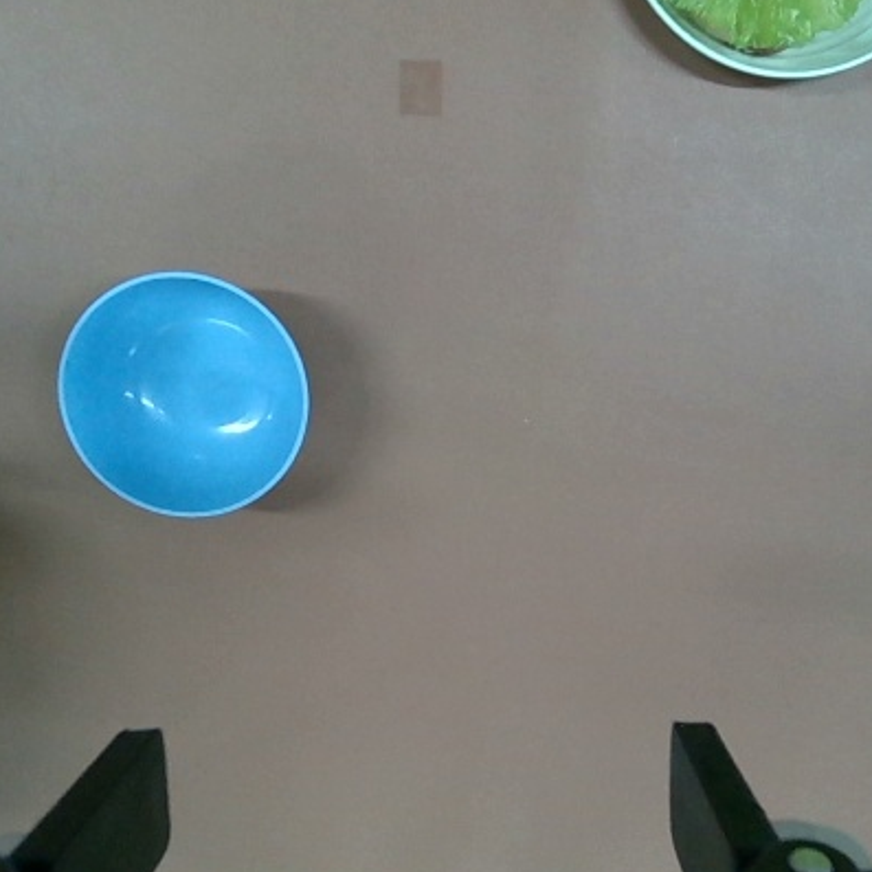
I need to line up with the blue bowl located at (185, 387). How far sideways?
16 centimeters left
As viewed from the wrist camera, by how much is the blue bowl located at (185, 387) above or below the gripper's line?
5 centimeters up
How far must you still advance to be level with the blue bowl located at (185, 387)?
approx. 35 centimeters
